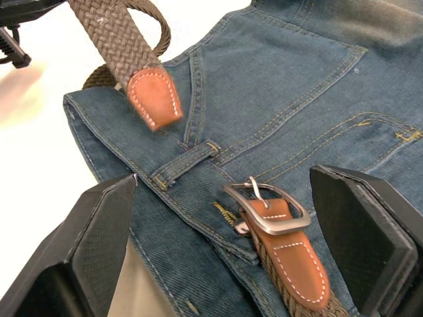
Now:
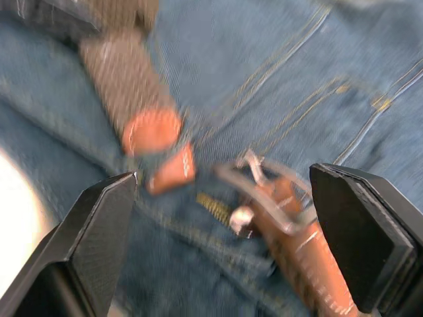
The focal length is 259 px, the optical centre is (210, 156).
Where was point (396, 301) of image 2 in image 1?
on the gripper
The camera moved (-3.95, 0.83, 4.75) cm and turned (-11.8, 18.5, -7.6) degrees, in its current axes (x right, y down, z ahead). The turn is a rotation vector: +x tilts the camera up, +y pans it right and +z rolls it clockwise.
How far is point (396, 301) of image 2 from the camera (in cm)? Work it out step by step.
Match in image 1: it moves with the camera, so can't triangulate
Estimated depth ≈ 6.2 cm
